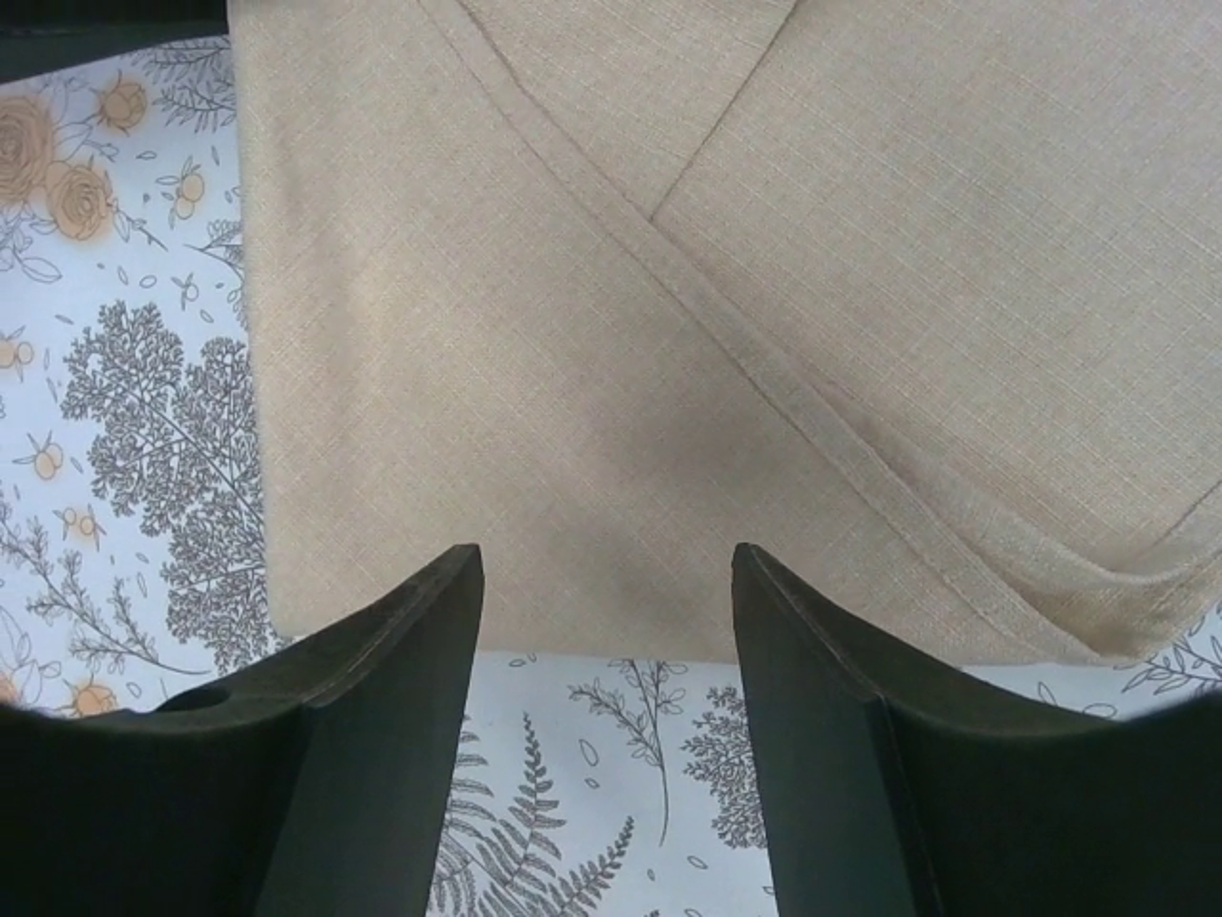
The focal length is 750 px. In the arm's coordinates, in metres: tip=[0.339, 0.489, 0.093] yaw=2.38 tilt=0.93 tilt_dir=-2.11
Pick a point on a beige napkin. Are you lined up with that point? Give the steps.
Beige napkin: pixel (631, 287)
Where the gripper would land if lowered straight down: (675, 540)
Error right in the picture ≈ -0.013 m
Error up in the picture ≈ 0.073 m
Picture right, in the arm's axes = (cos(yaw), sin(yaw)) = (cos(2.38), sin(2.38)) = (-0.724, 0.690)
Picture up, in the arm's axes = (-sin(yaw), cos(yaw)) = (-0.690, -0.724)
Move = error right * picture right + error up * picture up = -0.013 * (-0.724, 0.690) + 0.073 * (-0.690, -0.724) = (-0.041, -0.062) m
Goal = tip + move = (0.339, 0.489) + (-0.041, -0.062) = (0.298, 0.427) m
Distance to move = sqrt((-0.041)^2 + (-0.062)^2) = 0.074 m
Lined up (within 0.02 m)? 0.074 >= 0.02, so no
